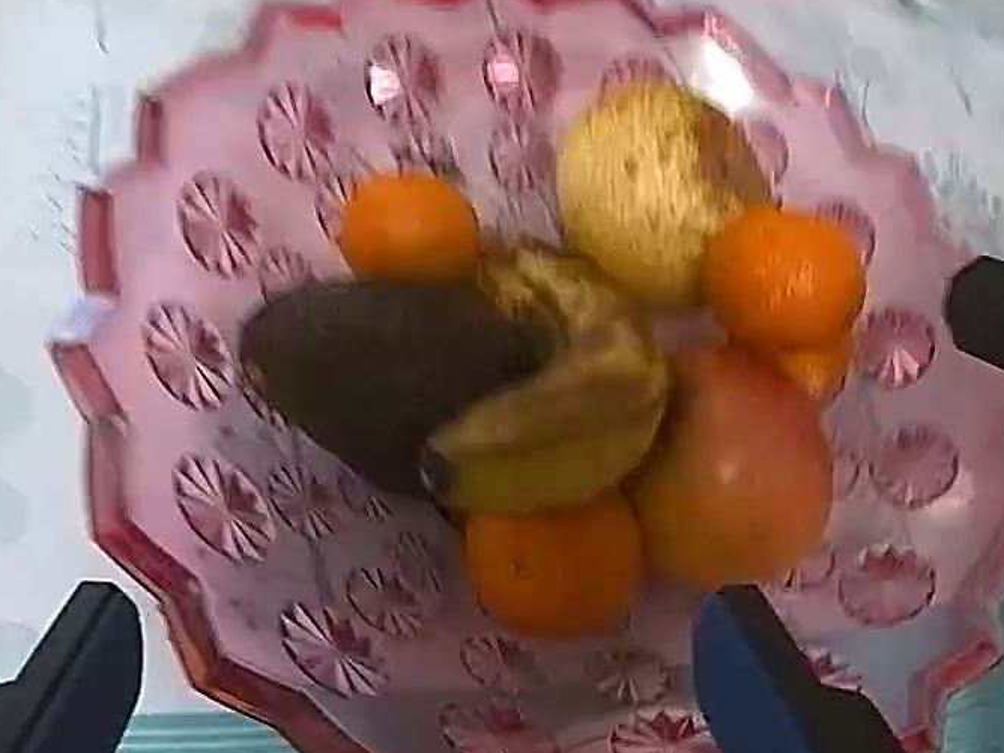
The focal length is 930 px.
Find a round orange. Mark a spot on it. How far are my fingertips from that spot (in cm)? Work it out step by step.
Where the fingertips would meet: pixel (404, 601), depth ≈ 13.1 cm
Round orange: pixel (558, 573), depth ≈ 22.1 cm
Forward = object depth - fingertip depth = 22.1 - 13.1 = 9.0 cm
Right of the fingertips ≈ 3.7 cm
Down from the fingertips ≈ 1.7 cm
Total distance = √(forward² + right² + down²) = √(9.0² + 3.7² + 1.7²) = 9.9 cm
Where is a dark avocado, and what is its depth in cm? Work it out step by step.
Location: (356, 362)
Edges: (308, 436), (445, 285)
Apparent size = √((445 - 308)² + (436 - 285)²) = 204 px
Actual size ≈ 5.3 cm
Depth = focal length × actual size / apparent size = 930 × 5.3 / 204 = 24.2 cm
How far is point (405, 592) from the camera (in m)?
0.237
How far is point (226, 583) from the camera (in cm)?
19.4
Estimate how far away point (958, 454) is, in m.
0.245
